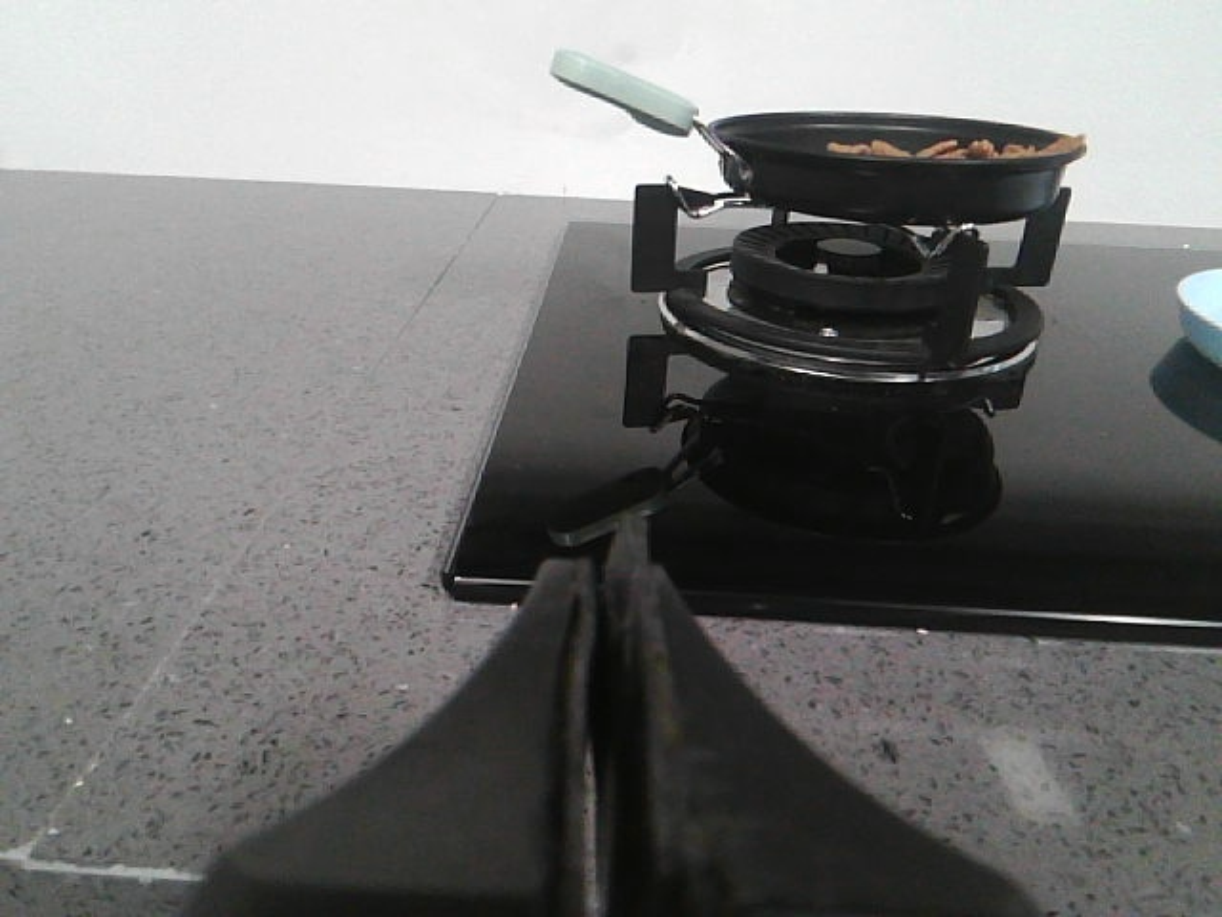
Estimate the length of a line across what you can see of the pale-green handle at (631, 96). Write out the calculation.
Actual size ≈ 6.4 cm
Endpoints: (553, 62), (696, 125)
Size in pixels = √((696 − 553)² + (125 − 62)²) = 156 px
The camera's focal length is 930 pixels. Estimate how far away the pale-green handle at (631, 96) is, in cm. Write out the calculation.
Depth = focal length × actual size / size in pixels = 930 × 6.4 / 156 = 38.2 cm
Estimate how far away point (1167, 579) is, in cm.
26.4
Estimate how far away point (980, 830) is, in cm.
18.7
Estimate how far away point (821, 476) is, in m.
0.311
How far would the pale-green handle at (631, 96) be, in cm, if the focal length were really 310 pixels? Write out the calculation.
Depth = focal length × actual size / size in pixels = 310 × 6.4 / 156 = 12.7 cm
